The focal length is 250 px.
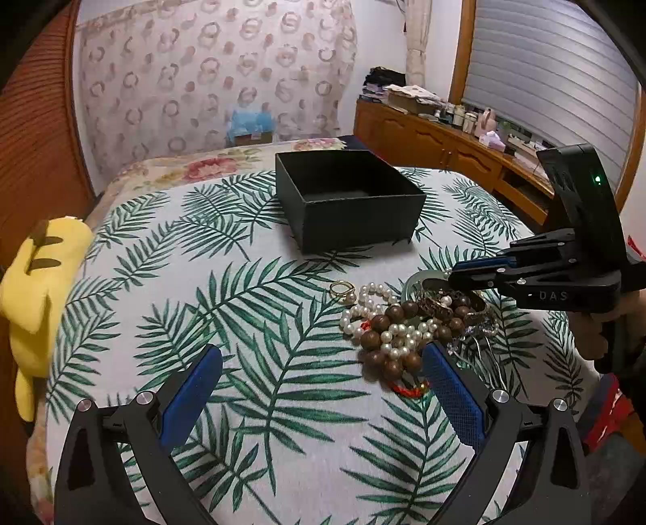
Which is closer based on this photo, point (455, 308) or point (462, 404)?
point (462, 404)

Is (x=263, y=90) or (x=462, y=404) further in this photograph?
(x=263, y=90)

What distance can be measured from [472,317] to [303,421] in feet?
0.439

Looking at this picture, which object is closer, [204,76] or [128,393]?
[128,393]

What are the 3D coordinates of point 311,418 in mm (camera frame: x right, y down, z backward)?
(-7, 87, -132)

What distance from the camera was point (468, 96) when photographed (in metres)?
1.319

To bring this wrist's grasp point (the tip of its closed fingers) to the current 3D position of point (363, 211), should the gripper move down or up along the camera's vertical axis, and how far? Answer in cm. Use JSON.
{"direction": "up", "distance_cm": 9.1}

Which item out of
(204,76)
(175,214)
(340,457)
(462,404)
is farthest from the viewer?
(204,76)

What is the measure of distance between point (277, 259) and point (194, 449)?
17.2cm

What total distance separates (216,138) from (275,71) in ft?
2.434

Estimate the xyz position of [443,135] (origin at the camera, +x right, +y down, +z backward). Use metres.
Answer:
(0.766, -0.885, -1.253)

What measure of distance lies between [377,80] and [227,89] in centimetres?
125.7

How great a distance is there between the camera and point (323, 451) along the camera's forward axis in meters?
0.118

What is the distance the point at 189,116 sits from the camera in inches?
57.04

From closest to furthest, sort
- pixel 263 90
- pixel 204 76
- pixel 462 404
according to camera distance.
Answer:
pixel 462 404, pixel 204 76, pixel 263 90

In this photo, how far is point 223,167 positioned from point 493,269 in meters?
1.167

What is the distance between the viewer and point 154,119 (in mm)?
1319

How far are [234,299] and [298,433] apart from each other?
0.370 ft

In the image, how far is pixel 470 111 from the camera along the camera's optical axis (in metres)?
1.354

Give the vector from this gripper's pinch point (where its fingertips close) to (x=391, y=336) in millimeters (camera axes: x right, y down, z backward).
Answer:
(45, 6, -25)

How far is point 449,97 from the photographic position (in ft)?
4.661

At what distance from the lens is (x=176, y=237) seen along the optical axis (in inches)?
9.36

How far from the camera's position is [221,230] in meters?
0.249

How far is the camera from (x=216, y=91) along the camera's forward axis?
4.646 ft

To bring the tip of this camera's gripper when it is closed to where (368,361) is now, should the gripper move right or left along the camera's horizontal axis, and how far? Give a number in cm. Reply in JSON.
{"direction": "right", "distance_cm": 2.9}

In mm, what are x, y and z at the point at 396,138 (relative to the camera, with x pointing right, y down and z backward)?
(565, -1050, -1644)

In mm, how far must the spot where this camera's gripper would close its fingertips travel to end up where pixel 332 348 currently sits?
42
